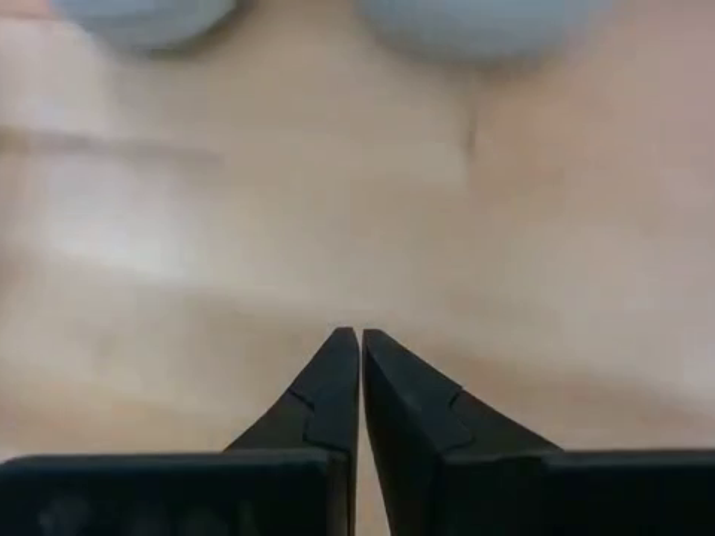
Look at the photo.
<question>I want to know how far point x=292, y=60 is from point x=166, y=91.
A: 0.9 inches B: 2.9 inches C: 1.3 inches D: 2.0 inches</question>
<answer>D: 2.0 inches</answer>
<question>Kindly provide the distance between point x=54, y=404 and point x=657, y=323.
A: 12.3 inches B: 18.6 inches C: 8.1 inches</question>
<answer>C: 8.1 inches</answer>
<question>Let me know whether point x=411, y=210 is farther from the camera than 3.1 inches.
A: No B: Yes</question>
<answer>B: Yes</answer>
<question>Point x=411, y=210 to point x=496, y=58, how far?
A: 1.4 inches B: 2.1 inches</question>
<answer>B: 2.1 inches</answer>
<question>So how far away from us is point x=166, y=91 in this picture?
A: 6.8 inches B: 3.8 inches C: 2.1 inches</question>
<answer>A: 6.8 inches</answer>
<question>depth of point x=292, y=60
A: 6.5 inches B: 12.0 inches</question>
<answer>A: 6.5 inches</answer>
